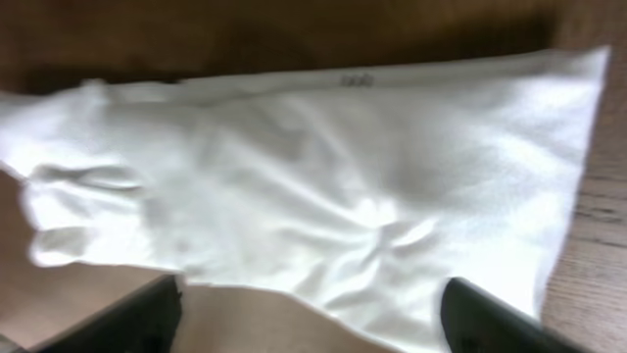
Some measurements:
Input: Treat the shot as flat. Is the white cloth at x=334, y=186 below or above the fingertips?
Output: Above.
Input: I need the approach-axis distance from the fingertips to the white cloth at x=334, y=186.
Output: ~84 millimeters.
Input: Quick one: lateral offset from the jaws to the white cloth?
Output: Right 13 millimeters.
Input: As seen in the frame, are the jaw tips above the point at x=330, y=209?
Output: No.
